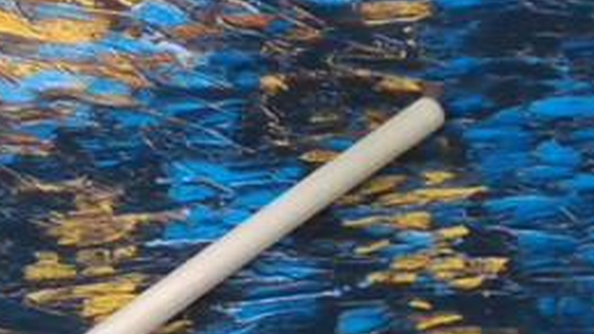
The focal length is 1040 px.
### Determine whether the surface at [526, 120] is positioned at a distance of less than 200 millimetres from the camera.
no

### Could you estimate how far the surface at [63, 127] is from the camera? No need to be exact. Write numbers in words.
four hundred twenty-six millimetres

### Please report the distance between the lens and the surface at [351, 95]. No need to be exact. Write numbers in words.
four hundred forty-nine millimetres

### Looking at this photo, what's the depth of the surface at [90, 77]? No need to be exact. Write numbers in words.
four hundred thirty-two millimetres

### Estimate, in the real 3D scene, the distance from the surface at [194, 196] to the surface at [351, 95]. No need to be exact. Write numbers in words.
eighty-one millimetres

### What's the camera's distance to the surface at [194, 196]? No need to be exact. Write numbers in words.
four hundred thirty millimetres

